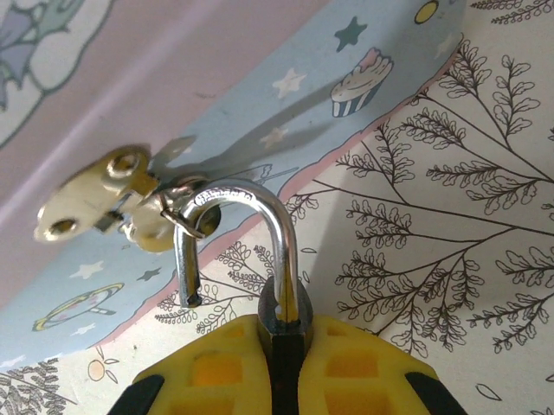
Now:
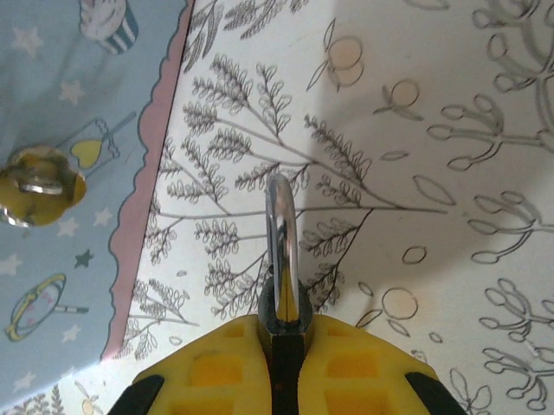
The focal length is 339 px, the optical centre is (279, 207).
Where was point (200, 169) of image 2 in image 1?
[382, 143]
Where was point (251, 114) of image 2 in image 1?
[477, 104]
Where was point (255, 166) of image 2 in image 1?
[463, 161]
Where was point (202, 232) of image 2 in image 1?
[360, 212]
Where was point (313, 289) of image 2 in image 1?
[498, 318]
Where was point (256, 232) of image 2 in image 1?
[439, 233]
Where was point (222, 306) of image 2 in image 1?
[355, 303]
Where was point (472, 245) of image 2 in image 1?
out of view
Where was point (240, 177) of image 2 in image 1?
[437, 167]
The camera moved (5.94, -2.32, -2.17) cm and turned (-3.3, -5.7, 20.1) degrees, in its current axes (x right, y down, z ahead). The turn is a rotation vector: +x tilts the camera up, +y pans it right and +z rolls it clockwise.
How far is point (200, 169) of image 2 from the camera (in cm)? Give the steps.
Same point in image 1: (382, 143)
Lens distortion: small
Without the rotation = (382, 143) rotated by (3.3, 5.7, -20.1) degrees = (388, 81)
Parallax in x = 388 − 200 = 188 px
Pixels from centre = 388 − 279 = 109 px
Depth = (focal length × move right − pixels from centre × move ahead) / parallax = (339 × 5.94 − 109 × (-2.17)) / 188 = (2013.66 − (-236.53)) / 188 = 2250.19 / 188 = 12.0 cm
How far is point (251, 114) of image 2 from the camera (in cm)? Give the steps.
Same point in image 1: (477, 104)
Lens distortion: small
Without the rotation = (477, 104) rotated by (3.3, 5.7, -20.1) degrees = (474, 2)
Parallax in x = 474 − 251 = 223 px
Pixels from centre = 474 − 279 = 195 px
Depth = (focal length × move right − pixels from centre × move ahead) / parallax = (339 × 5.94 − 195 × (-2.17)) / 223 = (2013.66 − (-423.15)) / 223 = 2436.81 / 223 = 10.9 cm
